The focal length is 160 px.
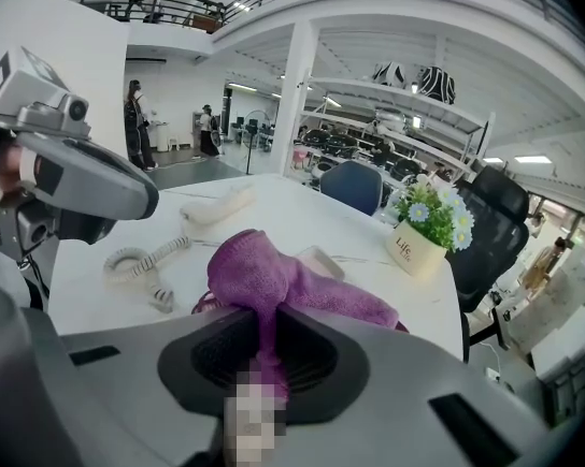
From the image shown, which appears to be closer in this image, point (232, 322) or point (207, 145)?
point (232, 322)

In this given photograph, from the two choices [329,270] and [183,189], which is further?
[183,189]

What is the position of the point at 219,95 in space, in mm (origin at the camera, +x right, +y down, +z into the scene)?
(-2015, -4079, 3491)

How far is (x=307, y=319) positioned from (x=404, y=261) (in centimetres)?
31.1

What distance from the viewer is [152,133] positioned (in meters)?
2.728

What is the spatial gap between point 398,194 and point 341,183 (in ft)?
2.651

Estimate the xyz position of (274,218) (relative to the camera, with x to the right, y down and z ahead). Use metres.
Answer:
(-0.039, -0.034, 0.359)

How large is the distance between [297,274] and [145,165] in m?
3.727

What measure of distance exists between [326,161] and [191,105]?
4219mm

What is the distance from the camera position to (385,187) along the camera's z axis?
5.752ft

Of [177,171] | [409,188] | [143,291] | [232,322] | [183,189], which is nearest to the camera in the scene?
[232,322]

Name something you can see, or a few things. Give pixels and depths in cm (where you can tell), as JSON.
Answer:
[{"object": "purple cloth", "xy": [262, 272], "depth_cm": 10.7}, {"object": "curly cord", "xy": [143, 263]}]

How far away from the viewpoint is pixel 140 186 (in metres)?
0.069

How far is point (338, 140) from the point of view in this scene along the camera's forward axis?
1663mm

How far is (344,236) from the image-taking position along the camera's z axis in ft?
1.191

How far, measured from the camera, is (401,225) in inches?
12.80

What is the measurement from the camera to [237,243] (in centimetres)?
11.0

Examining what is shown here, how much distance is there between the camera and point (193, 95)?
2.964 metres
